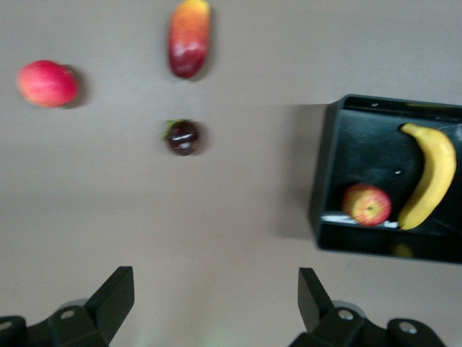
* **remaining end effector advance to the red apple located at (366, 202) (inches):** 12
* **approach-axis distance from the jaw tips to the small dark fruit located at (182, 136) (inches):** 12
* **tool tip to the box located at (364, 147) (inches):** 17
* **the red apple located at (366, 202) left or right of hand:** right
* **side shift to align with the small dark fruit located at (182, 136) (inches; positive means right):** -3
